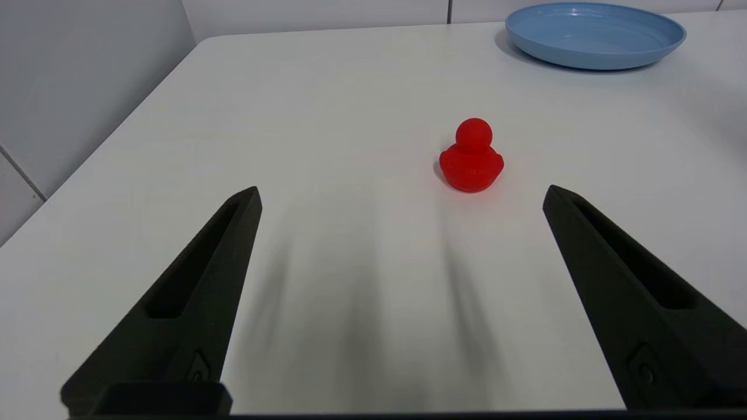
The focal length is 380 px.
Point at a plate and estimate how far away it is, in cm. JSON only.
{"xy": [582, 35], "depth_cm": 49.5}
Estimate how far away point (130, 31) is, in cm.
42.5
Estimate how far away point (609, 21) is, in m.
0.508
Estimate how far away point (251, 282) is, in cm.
22.3
